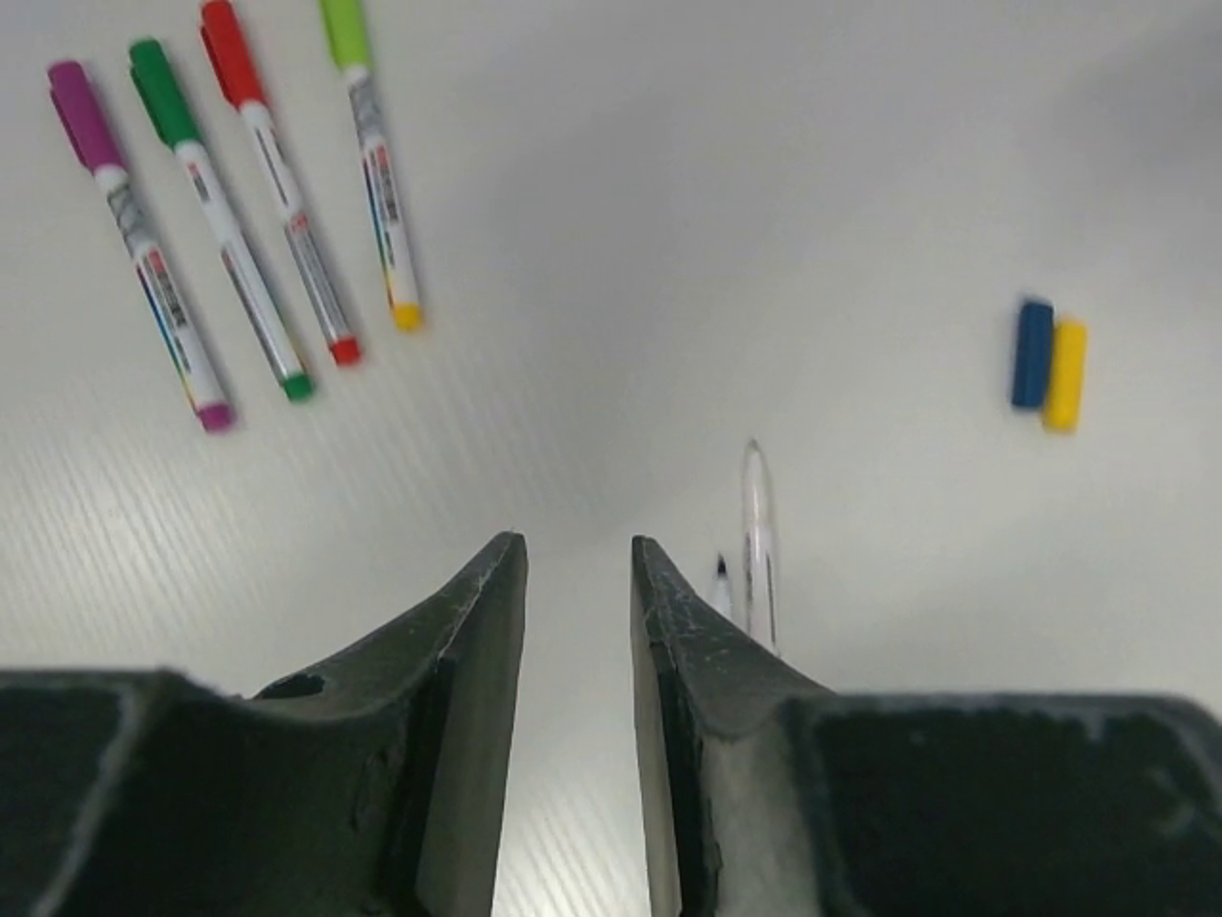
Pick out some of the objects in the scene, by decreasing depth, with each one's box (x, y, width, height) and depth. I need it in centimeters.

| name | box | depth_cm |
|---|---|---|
| dark blue block | [1012, 300, 42, 111] | 28.2 |
| yellow block | [1043, 319, 45, 115] | 28.0 |
| lime green marker | [321, 0, 103, 331] | 27.0 |
| red marker | [200, 0, 161, 365] | 26.5 |
| yellow block | [391, 304, 33, 28] | 26.3 |
| green marker | [130, 38, 183, 363] | 26.0 |
| purple marker | [48, 61, 187, 373] | 25.7 |

